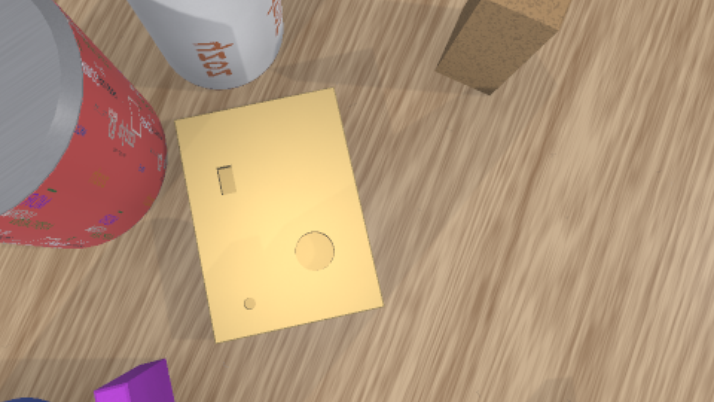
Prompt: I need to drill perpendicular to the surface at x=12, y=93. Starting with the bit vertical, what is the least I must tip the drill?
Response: 0°

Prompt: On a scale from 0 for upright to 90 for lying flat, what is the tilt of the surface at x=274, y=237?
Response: 90°

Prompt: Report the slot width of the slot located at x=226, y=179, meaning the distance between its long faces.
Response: 0.2 inches

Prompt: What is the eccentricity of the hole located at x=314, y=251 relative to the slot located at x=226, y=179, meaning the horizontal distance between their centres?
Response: 1.7 inches

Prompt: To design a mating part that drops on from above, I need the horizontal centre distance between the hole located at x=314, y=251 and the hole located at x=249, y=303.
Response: 1.2 inches

